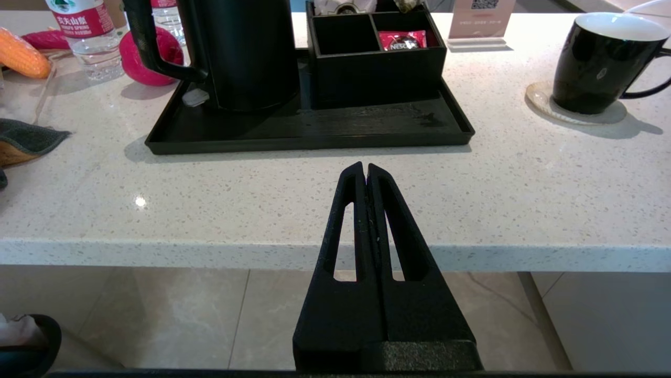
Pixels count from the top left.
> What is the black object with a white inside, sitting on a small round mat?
It is a mug resting on a coaster.
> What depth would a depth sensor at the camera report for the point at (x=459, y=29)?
0.584 m.
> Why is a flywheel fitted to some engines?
It stores rotational energy to keep the engine's speed steady between power strokes.
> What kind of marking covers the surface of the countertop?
Small scattered speckles
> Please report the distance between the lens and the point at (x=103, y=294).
1.165 m.
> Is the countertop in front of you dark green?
No, it's white.
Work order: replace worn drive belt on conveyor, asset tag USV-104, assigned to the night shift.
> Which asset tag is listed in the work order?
USV-104
